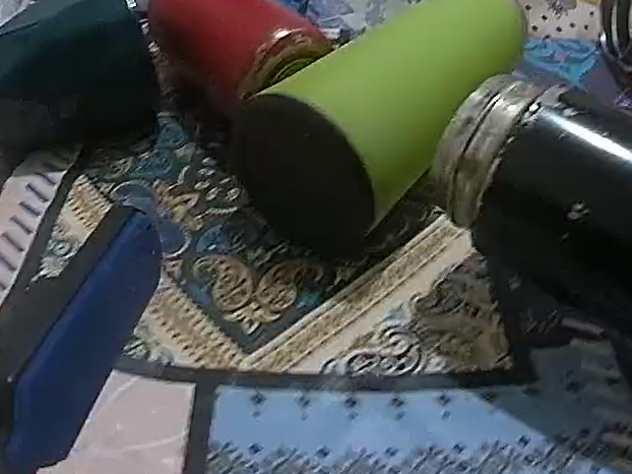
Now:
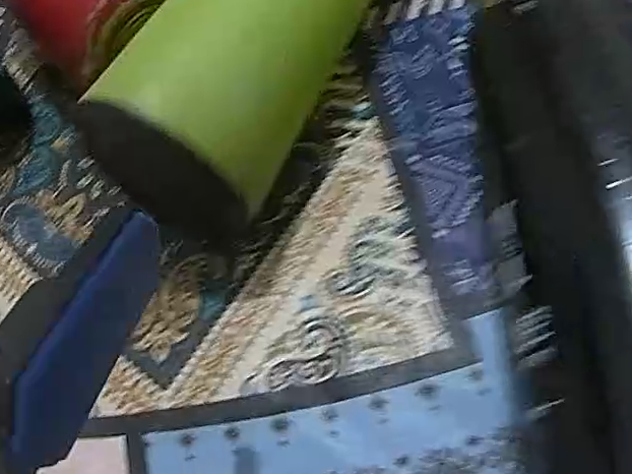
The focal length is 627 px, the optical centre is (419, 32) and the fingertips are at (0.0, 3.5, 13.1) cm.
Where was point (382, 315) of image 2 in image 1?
[458, 334]
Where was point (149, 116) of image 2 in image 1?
[324, 119]
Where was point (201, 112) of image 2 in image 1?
[362, 130]
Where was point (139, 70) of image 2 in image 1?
[315, 89]
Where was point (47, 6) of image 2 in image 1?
[206, 37]
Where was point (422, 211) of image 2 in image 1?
[501, 266]
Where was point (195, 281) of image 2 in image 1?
[294, 278]
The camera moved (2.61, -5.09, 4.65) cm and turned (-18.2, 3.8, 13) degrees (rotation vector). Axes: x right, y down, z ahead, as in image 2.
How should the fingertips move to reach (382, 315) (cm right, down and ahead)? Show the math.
Match in image 1: (458, 334)
Lens distortion: large, but it has little effect on this depth
With the camera's turn undone = (458, 334) rotated by (18.2, -3.8, -13) degrees = (454, 105)
Shift in y = 105 - 315 = -210 px
Pixels from centre = 105 - 32 = 73 px
Depth = (focal length * move down - pixels from centre * move ahead) / shift = (627 * (-5.09) - 73 * 4.65) / (-210) = (-3191.43 - 339.45) / (-210) = -3530.88 / (-210) = 16.8 cm
Right of the camera: about -1.1 cm
Down from the camera: about 8.2 cm
From the fingertips = (right, down, depth) - fingertips = (-1.1, 8.2, 16.8) - (0.0, 3.5, 13.1) = (-1.1, 4.7, 3.7) cm
If I closed now, would that point be between the fingertips? no
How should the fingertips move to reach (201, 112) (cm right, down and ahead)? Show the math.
Match in image 1: (362, 130)
Lens distortion: small
With the camera's turn undone = (362, 130) rotated by (18.2, -3.8, -13) degrees = (321, -54)
Shift in y = -54 - 112 = -166 px
Pixels from centre = -54 - 32 = -86 px
Depth = (focal length * move down - pixels from centre * move ahead) / shift = (627 * (-5.09) - (-86) * 4.65) / (-166) = (-3191.43 - (-399.9)) / (-166) = -2791.53 / (-166) = 16.8 cm
Right of the camera: about -6.1 cm
Down from the camera: about 2.2 cm
From the fingertips = (right, down, depth) - fingertips = (-6.1, 2.2, 16.8) - (0.0, 3.5, 13.1) = (-6.1, -1.3, 3.7) cm
If I closed now, would that point be between the fingertips? no
